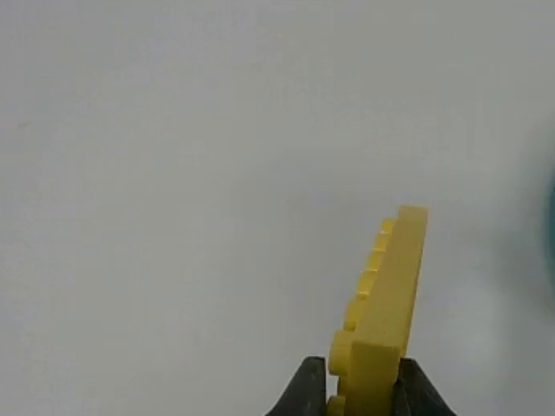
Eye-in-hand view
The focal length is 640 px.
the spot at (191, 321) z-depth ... 18in
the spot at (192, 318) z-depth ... 18in
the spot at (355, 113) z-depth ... 17in
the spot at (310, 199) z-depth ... 17in
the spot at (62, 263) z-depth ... 20in
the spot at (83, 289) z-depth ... 20in
